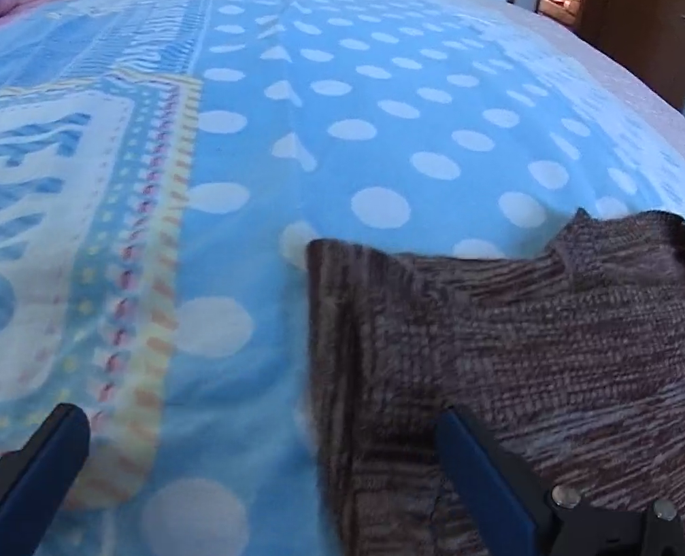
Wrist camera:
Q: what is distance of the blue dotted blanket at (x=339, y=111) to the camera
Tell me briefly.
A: The blue dotted blanket at (x=339, y=111) sits about 26.3cm away.
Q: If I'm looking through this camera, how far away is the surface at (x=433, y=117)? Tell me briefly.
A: Close to 28.3cm.
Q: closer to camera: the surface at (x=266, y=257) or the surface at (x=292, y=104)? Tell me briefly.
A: It looks like the surface at (x=266, y=257) is nearer.
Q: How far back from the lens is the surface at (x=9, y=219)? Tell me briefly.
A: Maybe 15.2cm.
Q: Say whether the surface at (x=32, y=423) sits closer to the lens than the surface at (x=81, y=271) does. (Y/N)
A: Y
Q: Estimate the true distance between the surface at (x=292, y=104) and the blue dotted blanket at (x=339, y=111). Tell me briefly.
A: It comes to 3.1cm.
